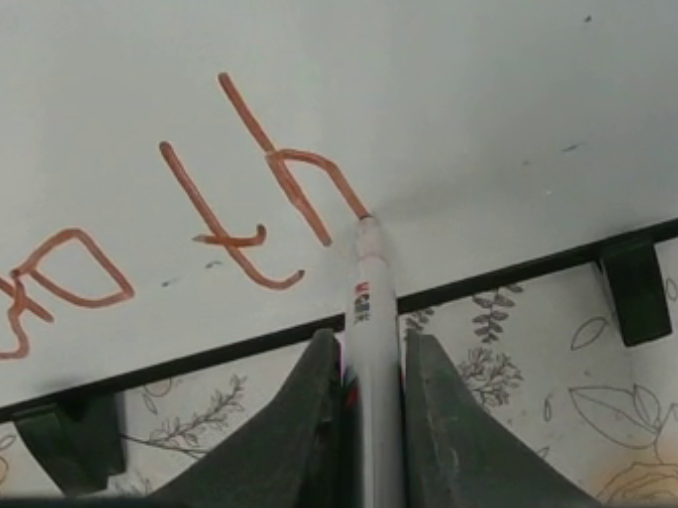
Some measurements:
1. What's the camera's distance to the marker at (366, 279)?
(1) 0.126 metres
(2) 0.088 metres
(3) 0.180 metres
3
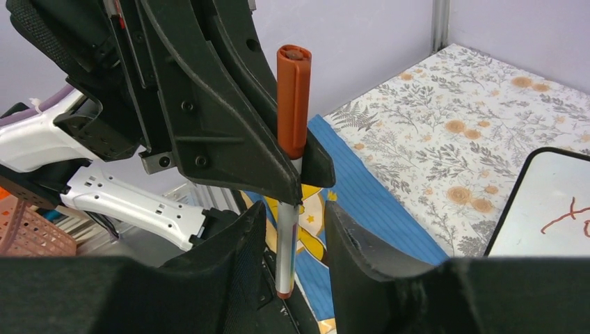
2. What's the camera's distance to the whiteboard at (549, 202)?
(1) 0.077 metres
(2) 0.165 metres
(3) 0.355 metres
3
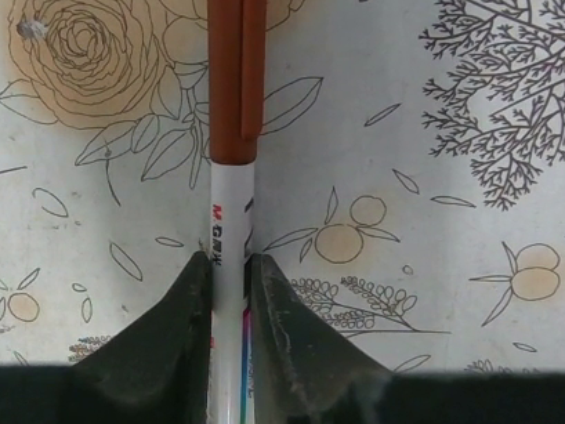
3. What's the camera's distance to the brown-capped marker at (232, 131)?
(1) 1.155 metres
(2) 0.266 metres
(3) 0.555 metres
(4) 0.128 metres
4
